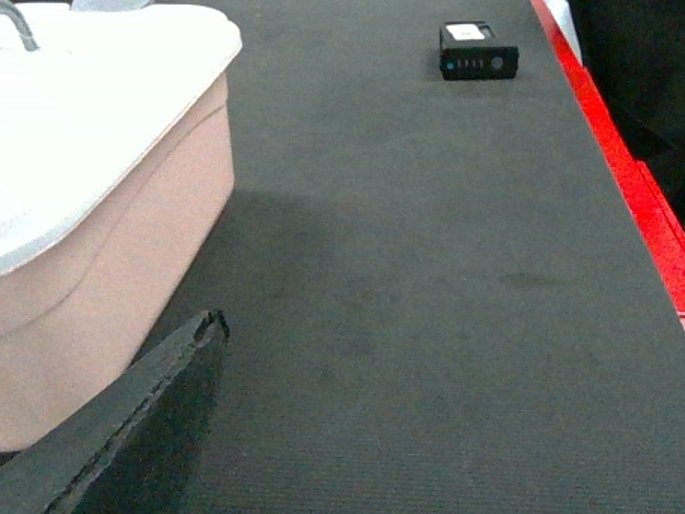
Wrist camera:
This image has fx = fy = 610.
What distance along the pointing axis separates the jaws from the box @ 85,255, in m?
0.15 metres

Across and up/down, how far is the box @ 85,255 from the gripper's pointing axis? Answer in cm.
left 16 centimetres, down 10 centimetres

